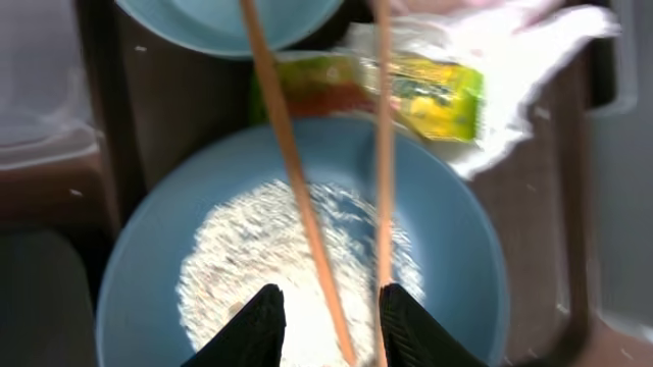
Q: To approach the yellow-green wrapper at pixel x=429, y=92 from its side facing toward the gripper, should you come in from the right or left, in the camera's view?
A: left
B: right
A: A
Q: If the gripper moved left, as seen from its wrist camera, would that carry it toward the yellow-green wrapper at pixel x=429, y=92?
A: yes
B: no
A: B
